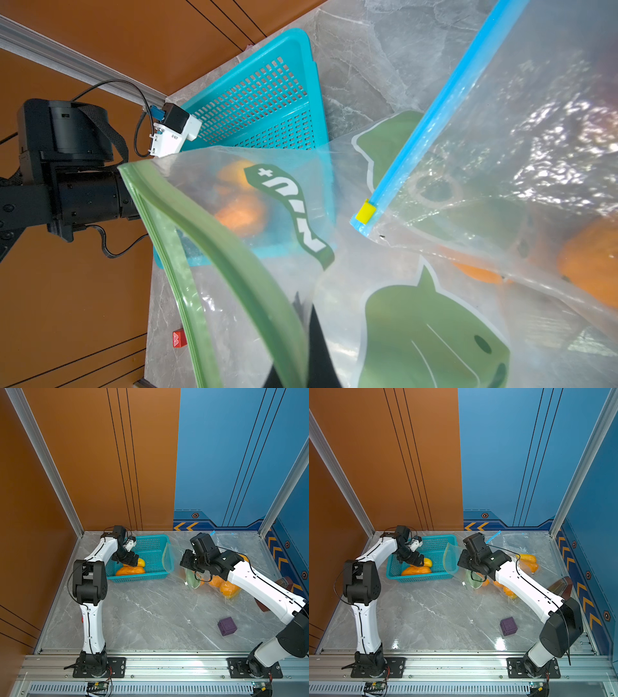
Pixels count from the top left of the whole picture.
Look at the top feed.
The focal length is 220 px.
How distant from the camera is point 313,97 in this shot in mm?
249

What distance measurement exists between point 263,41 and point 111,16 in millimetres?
294

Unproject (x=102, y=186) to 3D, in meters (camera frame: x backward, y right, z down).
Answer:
(-0.247, -0.228, -0.004)

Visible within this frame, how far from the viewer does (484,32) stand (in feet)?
0.30

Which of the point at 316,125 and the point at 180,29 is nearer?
the point at 316,125

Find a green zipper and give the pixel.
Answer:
[234, 256]

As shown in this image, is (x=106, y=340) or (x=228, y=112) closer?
(x=228, y=112)

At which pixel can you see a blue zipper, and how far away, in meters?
[434,117], 0.105 meters

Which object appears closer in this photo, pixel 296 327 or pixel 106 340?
pixel 296 327

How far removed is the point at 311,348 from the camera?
69 mm

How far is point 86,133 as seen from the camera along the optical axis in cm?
23.4

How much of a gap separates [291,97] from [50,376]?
2.333ft

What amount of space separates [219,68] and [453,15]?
473mm

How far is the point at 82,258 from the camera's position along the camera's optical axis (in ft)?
1.64

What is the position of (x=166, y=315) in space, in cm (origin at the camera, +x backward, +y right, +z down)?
(-52.0, -32.7, 28.2)

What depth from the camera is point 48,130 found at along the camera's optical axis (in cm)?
21.5

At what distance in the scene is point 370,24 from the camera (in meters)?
0.34

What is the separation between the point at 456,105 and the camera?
98 mm

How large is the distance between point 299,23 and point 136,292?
726mm
